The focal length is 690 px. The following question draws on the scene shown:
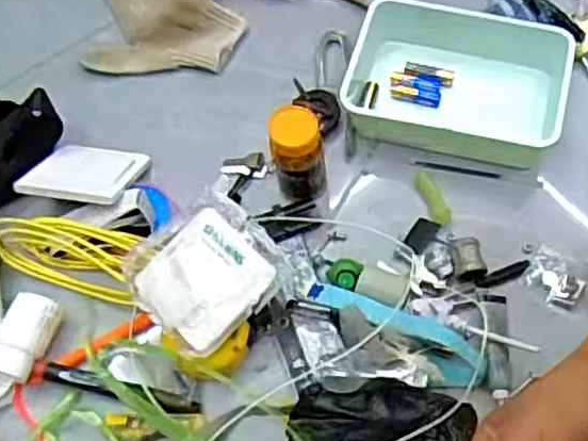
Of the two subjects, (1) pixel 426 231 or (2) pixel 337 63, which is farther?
(2) pixel 337 63

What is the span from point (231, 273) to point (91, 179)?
17.9 centimetres

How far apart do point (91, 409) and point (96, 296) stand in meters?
0.107

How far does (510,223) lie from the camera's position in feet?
2.043

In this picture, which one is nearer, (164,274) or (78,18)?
(164,274)

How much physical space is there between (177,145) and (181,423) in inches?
11.61

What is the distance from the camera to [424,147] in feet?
2.203

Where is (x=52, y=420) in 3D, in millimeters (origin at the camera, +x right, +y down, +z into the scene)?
(-190, 160, 570)

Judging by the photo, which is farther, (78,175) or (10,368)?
(78,175)

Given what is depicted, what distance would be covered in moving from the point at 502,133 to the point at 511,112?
0.076 ft

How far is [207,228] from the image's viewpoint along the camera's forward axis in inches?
22.49

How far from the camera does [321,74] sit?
2.324 ft

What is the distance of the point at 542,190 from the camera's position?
0.637 m

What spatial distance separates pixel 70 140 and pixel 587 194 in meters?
0.509

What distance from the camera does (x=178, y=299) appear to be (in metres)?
0.553

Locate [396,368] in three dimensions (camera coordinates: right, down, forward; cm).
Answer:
(8.1, 11.6, 52.8)

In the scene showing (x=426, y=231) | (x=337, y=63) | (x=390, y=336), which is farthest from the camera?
(x=337, y=63)

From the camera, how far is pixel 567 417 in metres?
0.334

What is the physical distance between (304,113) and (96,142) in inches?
9.40

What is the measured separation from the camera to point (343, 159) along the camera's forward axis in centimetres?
66.9

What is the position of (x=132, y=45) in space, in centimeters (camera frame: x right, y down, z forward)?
(-16.7, -18.4, 76.1)

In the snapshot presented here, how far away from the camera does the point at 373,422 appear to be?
0.506 m

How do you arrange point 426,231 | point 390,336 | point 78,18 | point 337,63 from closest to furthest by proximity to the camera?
point 390,336 → point 426,231 → point 337,63 → point 78,18
